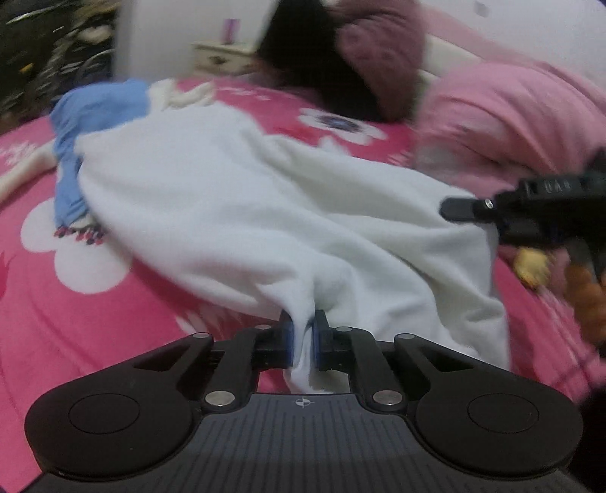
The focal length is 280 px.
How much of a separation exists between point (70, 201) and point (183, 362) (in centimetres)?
33.1

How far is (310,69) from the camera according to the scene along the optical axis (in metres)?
0.824

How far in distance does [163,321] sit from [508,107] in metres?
0.509

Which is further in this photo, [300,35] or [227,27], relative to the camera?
[227,27]

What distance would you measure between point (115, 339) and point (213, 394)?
181 millimetres

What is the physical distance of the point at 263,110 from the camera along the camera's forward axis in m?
0.667

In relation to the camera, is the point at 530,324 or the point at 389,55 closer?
the point at 530,324

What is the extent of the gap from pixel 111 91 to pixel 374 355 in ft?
1.791

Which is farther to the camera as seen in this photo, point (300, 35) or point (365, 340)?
point (300, 35)

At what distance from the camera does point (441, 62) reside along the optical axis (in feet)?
3.035

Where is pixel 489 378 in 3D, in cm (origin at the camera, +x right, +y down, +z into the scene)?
(5.0, 3.5, 5.9)

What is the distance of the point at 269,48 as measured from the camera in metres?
0.822

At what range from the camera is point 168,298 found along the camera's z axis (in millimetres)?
224

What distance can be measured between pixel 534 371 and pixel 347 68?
905mm

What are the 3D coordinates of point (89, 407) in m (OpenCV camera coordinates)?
(-0.052, 0.038, 0.045)

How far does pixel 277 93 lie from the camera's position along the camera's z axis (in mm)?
848

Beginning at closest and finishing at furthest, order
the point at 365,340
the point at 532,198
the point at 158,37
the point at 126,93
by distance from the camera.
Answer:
the point at 365,340 < the point at 532,198 < the point at 126,93 < the point at 158,37

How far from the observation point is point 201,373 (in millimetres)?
76

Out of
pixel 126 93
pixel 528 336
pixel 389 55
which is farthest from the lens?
pixel 389 55

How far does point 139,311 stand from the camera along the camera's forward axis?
206 mm

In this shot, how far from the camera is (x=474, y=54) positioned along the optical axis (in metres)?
0.834

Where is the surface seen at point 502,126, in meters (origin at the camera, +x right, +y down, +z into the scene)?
(0.290, -0.181, 0.312)

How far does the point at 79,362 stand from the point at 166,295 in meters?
0.101
